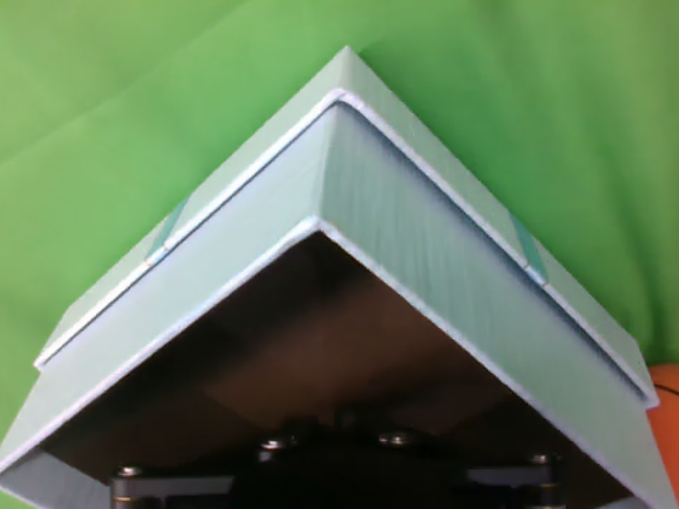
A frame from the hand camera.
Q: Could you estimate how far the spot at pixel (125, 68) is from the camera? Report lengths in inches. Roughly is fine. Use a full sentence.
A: Seen from the camera, the spot at pixel (125, 68) lies at a depth of 8 in.
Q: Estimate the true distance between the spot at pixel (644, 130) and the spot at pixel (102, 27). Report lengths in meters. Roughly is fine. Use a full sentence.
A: The real-world distance between the spot at pixel (644, 130) and the spot at pixel (102, 27) is approximately 0.16 m.
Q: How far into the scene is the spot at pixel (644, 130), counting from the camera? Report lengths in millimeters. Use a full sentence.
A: The camera is separated from the spot at pixel (644, 130) by 189 mm.
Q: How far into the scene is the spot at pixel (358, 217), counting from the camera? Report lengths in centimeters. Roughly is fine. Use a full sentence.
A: In this image, the depth of the spot at pixel (358, 217) is roughly 13 cm.
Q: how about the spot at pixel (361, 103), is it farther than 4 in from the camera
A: Yes.
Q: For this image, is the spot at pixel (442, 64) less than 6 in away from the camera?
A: No.
